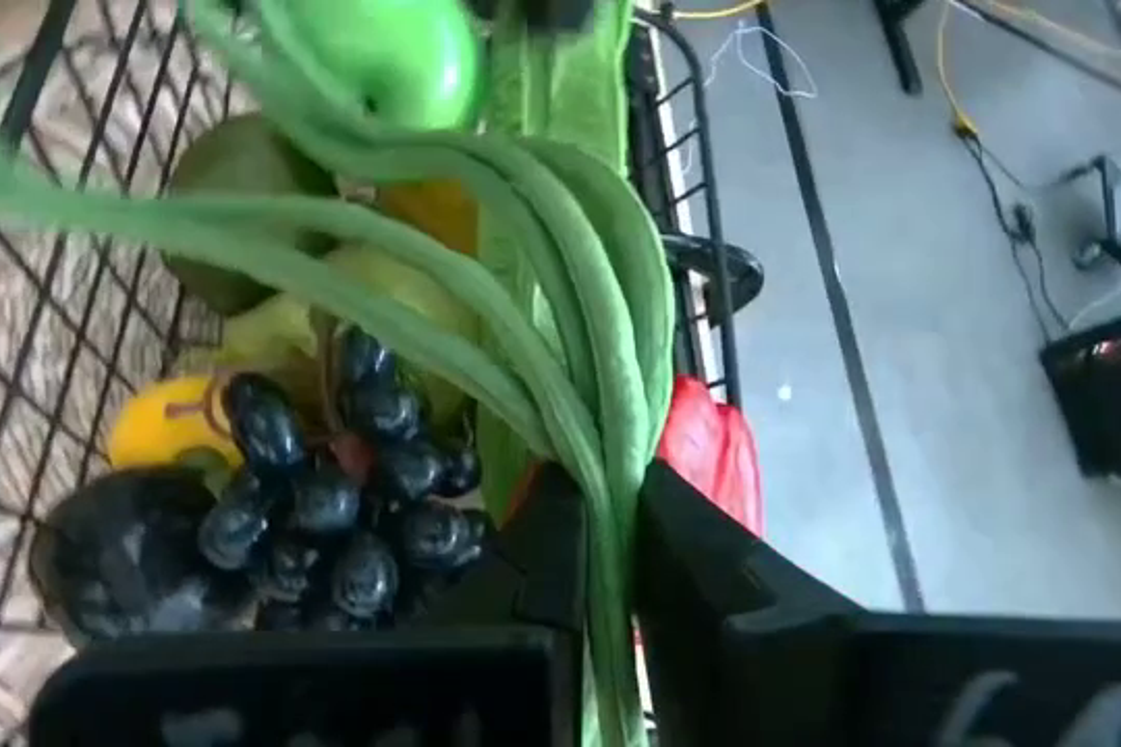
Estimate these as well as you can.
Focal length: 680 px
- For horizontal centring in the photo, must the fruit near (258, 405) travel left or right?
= right
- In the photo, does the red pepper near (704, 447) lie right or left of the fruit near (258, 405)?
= right
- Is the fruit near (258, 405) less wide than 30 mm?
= Yes
